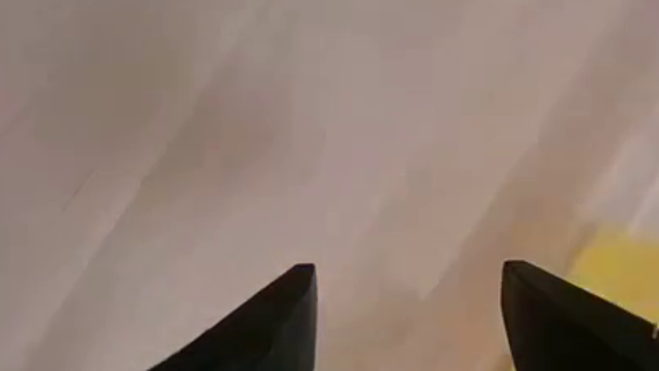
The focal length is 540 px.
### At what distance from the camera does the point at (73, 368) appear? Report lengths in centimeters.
21.7 centimeters or so.

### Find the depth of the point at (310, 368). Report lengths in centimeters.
It's roughly 9.5 centimeters from the lens.

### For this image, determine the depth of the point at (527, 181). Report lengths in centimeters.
Roughly 26.3 centimeters.

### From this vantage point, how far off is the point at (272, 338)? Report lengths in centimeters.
About 7.0 centimeters.

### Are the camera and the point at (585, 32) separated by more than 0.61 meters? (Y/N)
N.

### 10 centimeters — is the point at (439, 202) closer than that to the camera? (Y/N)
N.

